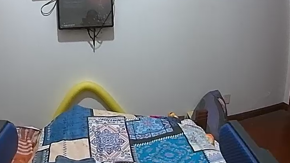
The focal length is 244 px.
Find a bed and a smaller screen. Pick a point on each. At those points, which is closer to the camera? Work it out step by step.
Bed: pixel (169, 155), depth: about 83.6 cm
Smaller screen: pixel (85, 8), depth: about 166.9 cm
Comparison: 83.6 < 166.9
Closer to the camera: bed
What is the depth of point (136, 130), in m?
1.029
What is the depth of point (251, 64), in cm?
206.1
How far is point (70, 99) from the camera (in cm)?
179.4
